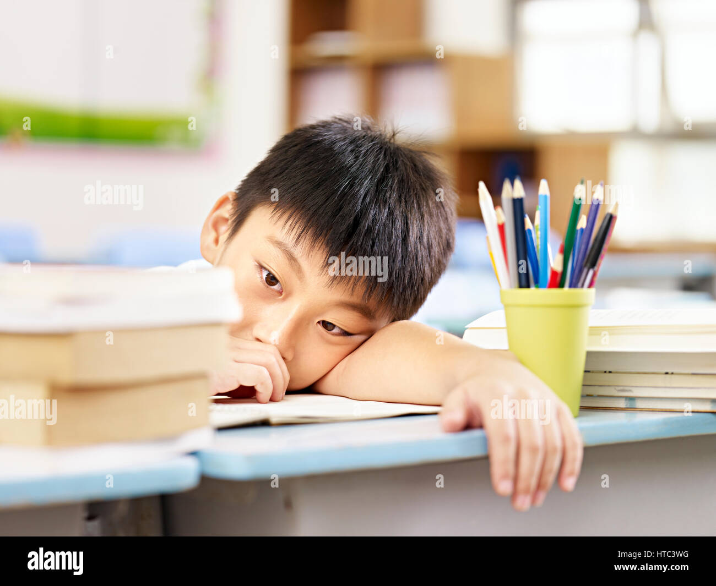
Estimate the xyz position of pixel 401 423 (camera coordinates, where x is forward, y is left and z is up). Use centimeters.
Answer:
(63, -3, -10)

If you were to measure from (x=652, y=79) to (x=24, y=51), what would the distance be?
331 cm

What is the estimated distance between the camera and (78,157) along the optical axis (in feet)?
14.4

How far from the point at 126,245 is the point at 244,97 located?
2.22m

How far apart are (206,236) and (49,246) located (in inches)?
137

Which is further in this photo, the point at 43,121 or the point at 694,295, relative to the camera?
the point at 43,121

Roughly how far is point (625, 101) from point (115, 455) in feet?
15.4

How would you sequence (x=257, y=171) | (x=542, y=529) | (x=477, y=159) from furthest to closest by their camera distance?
(x=477, y=159) → (x=257, y=171) → (x=542, y=529)

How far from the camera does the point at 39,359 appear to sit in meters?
0.46

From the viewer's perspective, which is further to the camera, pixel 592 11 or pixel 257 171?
pixel 592 11

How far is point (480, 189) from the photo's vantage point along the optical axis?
27.0 inches

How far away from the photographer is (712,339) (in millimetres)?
688

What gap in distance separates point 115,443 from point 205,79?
458cm

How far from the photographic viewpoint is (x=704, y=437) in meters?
0.73

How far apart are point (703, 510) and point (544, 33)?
4.66 m

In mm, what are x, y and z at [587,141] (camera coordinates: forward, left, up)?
(4688, -1263, 832)

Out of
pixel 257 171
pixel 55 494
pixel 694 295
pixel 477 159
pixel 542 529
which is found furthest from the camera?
pixel 477 159

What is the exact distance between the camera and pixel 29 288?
47cm

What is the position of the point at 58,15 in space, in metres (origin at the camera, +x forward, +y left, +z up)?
(4.27, 1.50, 1.39)

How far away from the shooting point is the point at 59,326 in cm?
45

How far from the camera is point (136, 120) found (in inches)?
177

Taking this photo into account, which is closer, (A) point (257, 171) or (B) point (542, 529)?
(B) point (542, 529)

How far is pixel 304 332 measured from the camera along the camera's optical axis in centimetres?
87
